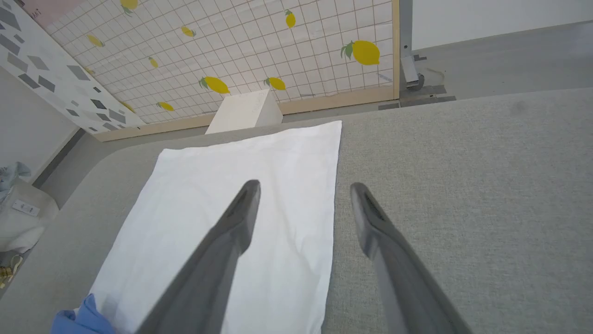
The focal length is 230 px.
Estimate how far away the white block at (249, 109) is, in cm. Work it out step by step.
Real span ≈ 25.8 cm
Edges: (214, 114), (277, 106)
Span in pixels = √((277 − 214)² + (114 − 106)²) = 64 px
Depth = focal length × real span ÷ span in pixels = 230 × 25.8 ÷ 64 = 92.7 cm
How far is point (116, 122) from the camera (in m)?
1.302
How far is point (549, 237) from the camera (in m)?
0.177
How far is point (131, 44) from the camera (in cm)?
84.7
